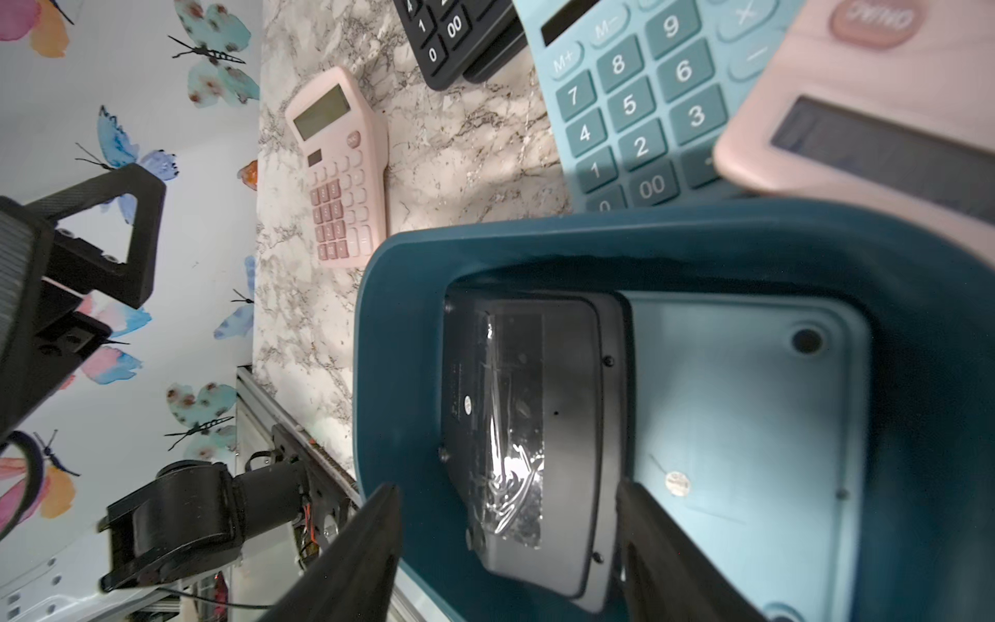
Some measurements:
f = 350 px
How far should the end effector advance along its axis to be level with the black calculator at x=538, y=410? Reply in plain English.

That'd be 1.8 in.

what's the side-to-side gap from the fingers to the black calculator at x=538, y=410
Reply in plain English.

It comes to 0.6 in right.

